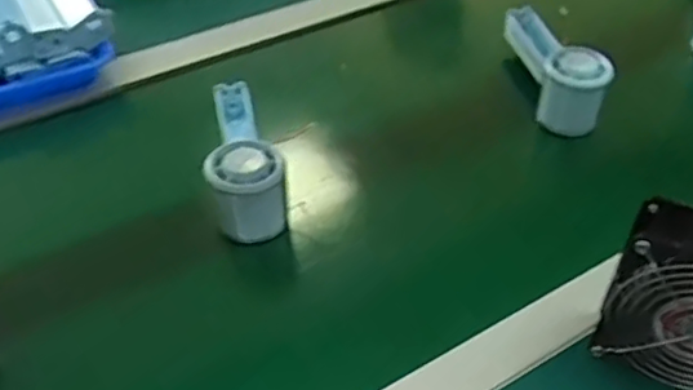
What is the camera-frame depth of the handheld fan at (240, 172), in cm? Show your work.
Edges: (216, 85), (267, 241)
Real span across the view ≈ 13.3 cm
Apparent span = √((267 - 216)² + (241 - 85)²) = 164 px
Focal length ≈ 760 px
Distance from the camera = focal length · real span / apparent span = 760 · 13.3 / 164 = 61.6 cm
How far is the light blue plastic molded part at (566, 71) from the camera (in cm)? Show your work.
Edges: (504, 25), (606, 92)
Real span across the view ≈ 11.8 cm
Apparent span = √((606 - 504)² + (92 - 25)²) = 122 px
Distance from the camera = focal length · real span / apparent span = 760 · 11.8 / 122 = 73.5 cm
